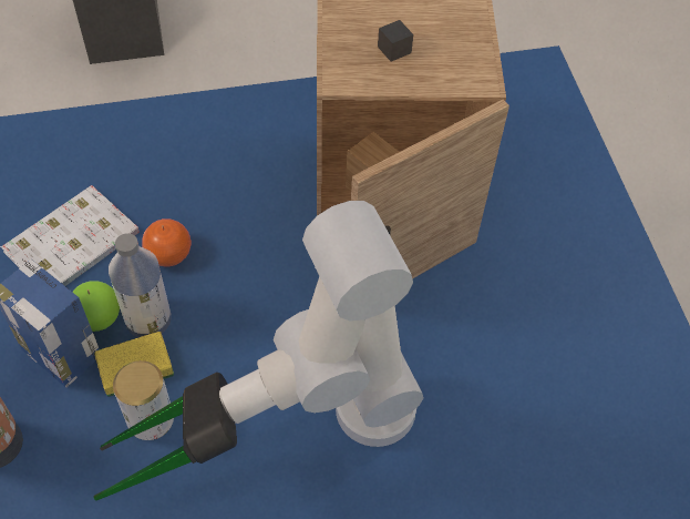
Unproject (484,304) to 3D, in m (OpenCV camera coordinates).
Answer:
(0.219, 0.070, 1.480)

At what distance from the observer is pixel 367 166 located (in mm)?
1497

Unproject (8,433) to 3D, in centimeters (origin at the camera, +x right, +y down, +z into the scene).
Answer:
(-45.3, 23.3, 127.5)

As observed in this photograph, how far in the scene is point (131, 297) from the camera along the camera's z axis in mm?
1333

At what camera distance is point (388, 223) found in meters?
1.318

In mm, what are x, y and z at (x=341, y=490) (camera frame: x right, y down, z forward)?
(-5, 318, 1306)

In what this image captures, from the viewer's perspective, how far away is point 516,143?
65.68 inches

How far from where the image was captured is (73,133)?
5.429 feet

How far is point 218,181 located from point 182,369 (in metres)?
0.358

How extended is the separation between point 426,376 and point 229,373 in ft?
0.960

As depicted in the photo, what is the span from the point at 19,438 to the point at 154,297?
0.267 metres

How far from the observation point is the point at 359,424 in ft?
4.343

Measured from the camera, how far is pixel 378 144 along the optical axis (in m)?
1.522

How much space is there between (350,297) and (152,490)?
0.502 meters

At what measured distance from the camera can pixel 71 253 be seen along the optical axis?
149.7 centimetres

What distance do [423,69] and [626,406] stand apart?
57.3cm

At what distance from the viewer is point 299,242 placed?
1.537 metres

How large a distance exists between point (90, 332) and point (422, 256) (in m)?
0.507
